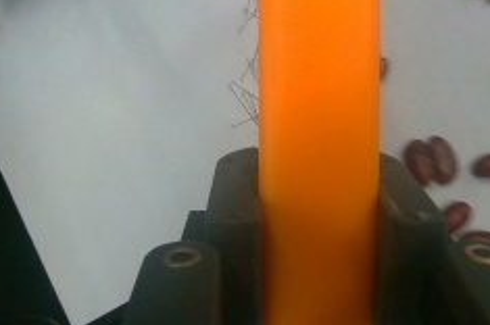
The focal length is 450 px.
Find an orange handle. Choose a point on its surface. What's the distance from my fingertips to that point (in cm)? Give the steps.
Where the fingertips would meet: at (307, 226), depth ≈ 11.2 cm
Orange handle: at (320, 48), depth ≈ 7.4 cm
Ahead = object depth - fingertip depth = 7.4 - 11.2 = -3.8 cm
Right of the fingertips ≈ -0.1 cm
Down from the fingertips ≈ -3.2 cm
Total distance = sqrt(ahead^2 + right^2 + down^2) = sqrt((-3.8)^2 + (-0.1)^2 + (-3.2)^2) = 5.0 cm
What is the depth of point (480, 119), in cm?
14.9
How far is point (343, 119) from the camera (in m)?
0.076
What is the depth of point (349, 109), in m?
0.076
